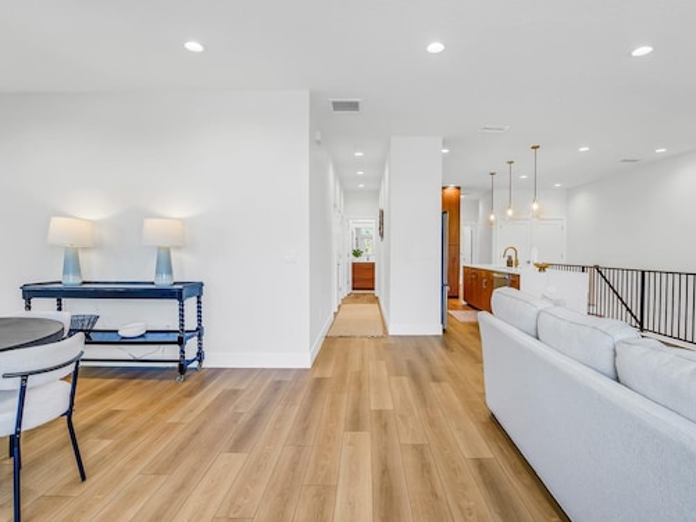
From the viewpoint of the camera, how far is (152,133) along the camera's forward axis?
147 inches

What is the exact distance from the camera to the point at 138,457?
2.17 m

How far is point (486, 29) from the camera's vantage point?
2.49 meters

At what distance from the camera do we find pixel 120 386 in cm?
330

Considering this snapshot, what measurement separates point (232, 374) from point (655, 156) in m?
7.30

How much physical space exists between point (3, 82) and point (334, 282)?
4.83m

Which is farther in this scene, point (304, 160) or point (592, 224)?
point (592, 224)

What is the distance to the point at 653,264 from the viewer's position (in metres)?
6.24

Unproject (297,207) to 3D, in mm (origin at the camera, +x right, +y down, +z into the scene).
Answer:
(-502, -548, 3666)

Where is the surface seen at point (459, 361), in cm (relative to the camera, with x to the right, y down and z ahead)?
(121, 109, 378)

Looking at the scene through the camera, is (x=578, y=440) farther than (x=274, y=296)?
No

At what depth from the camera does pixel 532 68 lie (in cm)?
300

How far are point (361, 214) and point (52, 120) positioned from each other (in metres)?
6.74

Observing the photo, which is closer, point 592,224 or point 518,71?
point 518,71

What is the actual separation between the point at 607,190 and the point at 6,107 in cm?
980

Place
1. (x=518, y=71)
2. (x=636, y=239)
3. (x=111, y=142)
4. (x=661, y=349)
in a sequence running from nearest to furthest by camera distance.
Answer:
(x=661, y=349) → (x=518, y=71) → (x=111, y=142) → (x=636, y=239)

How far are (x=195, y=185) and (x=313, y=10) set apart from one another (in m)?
2.12

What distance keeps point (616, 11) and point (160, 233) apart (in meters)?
3.95

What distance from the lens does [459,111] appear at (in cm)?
399

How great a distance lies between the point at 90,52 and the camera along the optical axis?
2.96 meters

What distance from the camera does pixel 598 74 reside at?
305 centimetres

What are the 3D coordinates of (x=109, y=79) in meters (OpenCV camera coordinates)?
(-2.22, -1.70, 3.44)

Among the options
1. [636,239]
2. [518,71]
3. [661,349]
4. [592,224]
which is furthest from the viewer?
[592,224]
